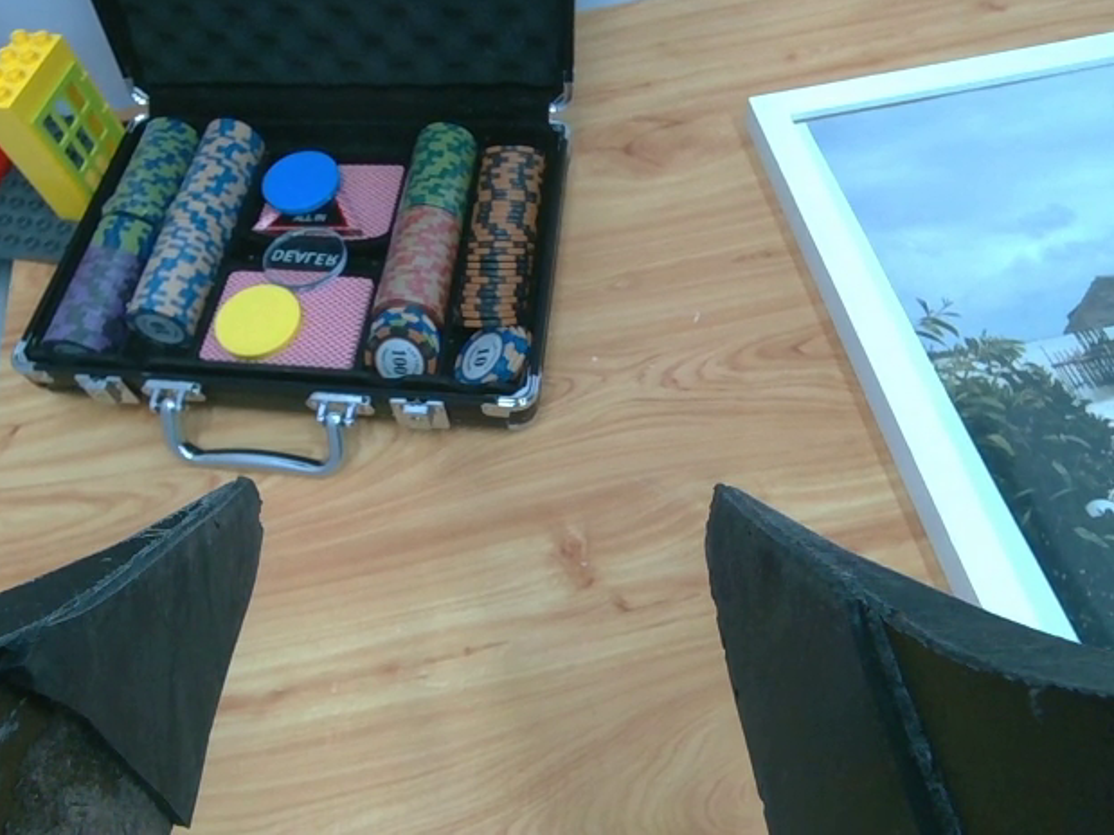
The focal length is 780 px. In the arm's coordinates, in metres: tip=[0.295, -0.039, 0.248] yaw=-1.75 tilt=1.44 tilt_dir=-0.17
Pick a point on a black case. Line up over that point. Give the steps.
Black case: pixel (353, 56)
Where the gripper would land: (548, 723)
Error right in the picture ~ -0.104 m
Error up in the picture ~ 0.388 m
Picture right, in the arm's axes = (cos(yaw), sin(yaw)) = (cos(-1.75), sin(-1.75)) = (-0.178, -0.984)
Picture up, in the arm's axes = (-sin(yaw), cos(yaw)) = (0.984, -0.178)
Move = error right * picture right + error up * picture up = -0.104 * (-0.178, -0.984) + 0.388 * (0.984, -0.178) = (0.400, 0.033) m
Goal = tip + move = (0.295, -0.039) + (0.400, 0.033) = (0.695, -0.006) m
Length of the move = sqrt(0.400**2 + 0.033**2) = 0.401 m
Already lined up (within 0.02 m)? 0.401 >= 0.02, so no
